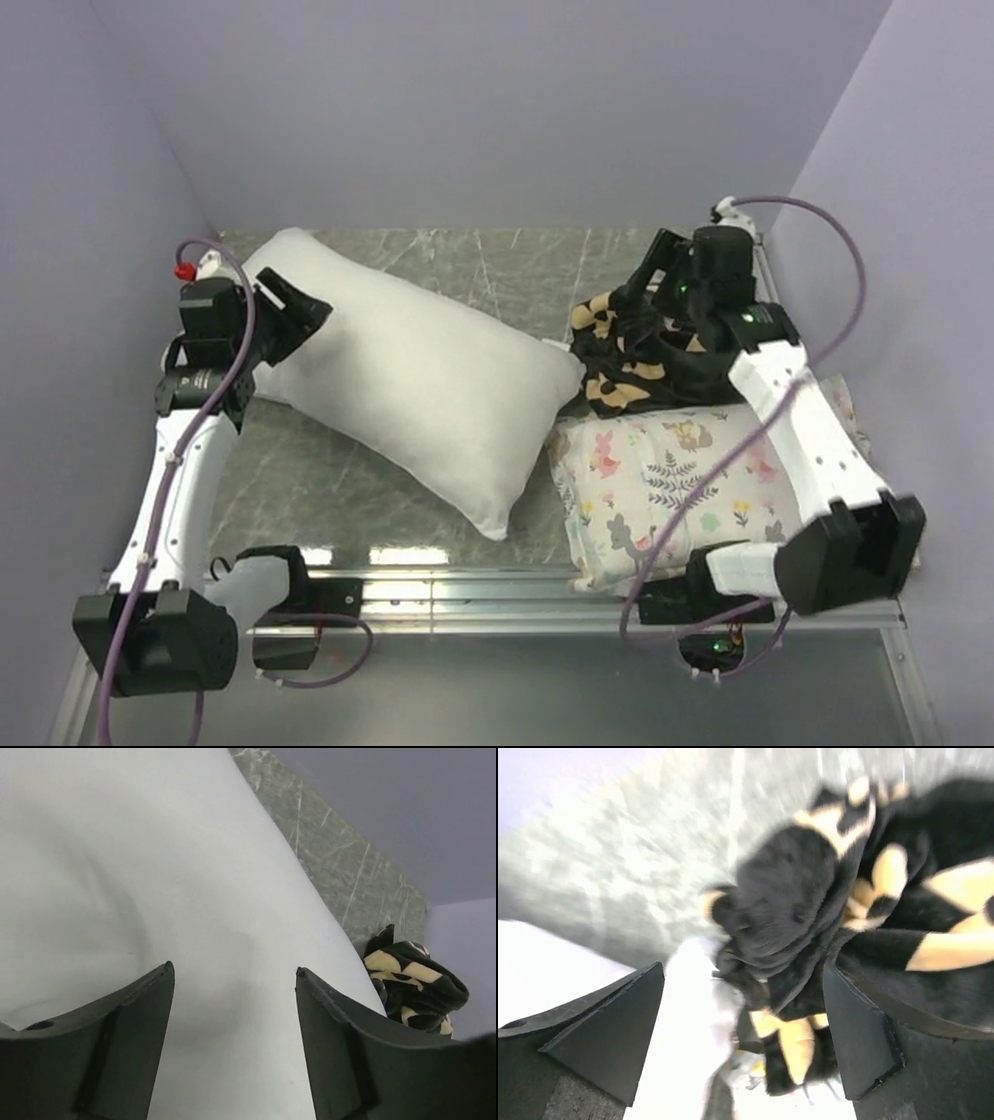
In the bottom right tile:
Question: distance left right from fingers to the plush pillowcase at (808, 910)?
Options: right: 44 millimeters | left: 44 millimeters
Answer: right: 44 millimeters

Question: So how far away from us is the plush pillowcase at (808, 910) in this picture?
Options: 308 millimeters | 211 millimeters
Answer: 211 millimeters

